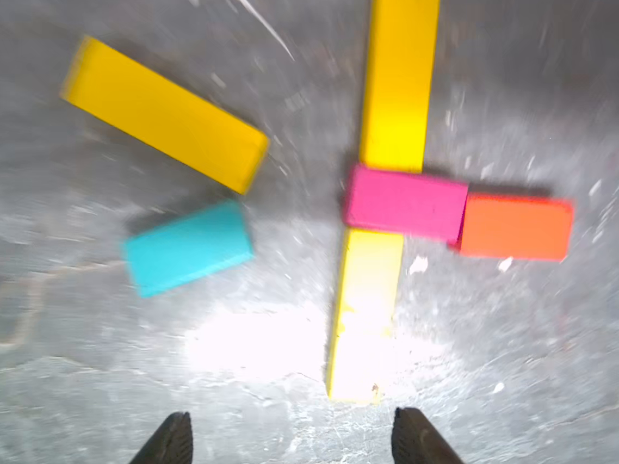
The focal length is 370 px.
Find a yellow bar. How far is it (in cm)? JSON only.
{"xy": [110, 86], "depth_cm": 17.3}
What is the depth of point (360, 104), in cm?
19.4
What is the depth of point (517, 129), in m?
0.203
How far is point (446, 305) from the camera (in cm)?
21.3
